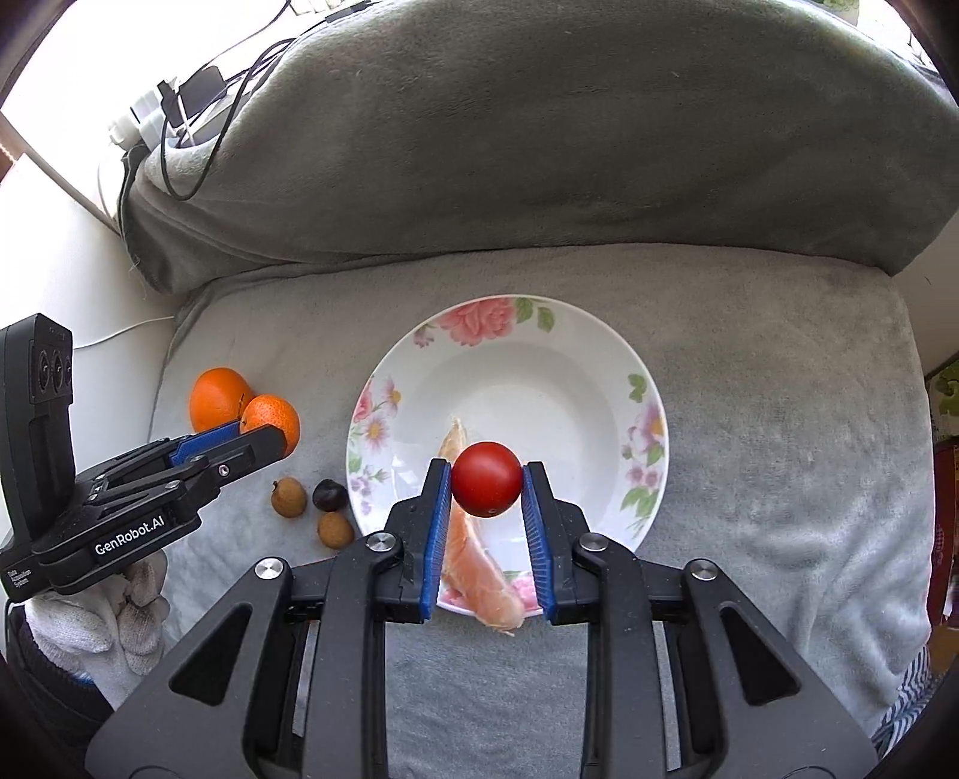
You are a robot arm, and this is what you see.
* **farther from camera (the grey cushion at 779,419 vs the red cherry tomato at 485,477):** grey cushion
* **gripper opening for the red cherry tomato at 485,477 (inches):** 1.0
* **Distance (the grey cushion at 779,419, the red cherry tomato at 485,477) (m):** 0.190
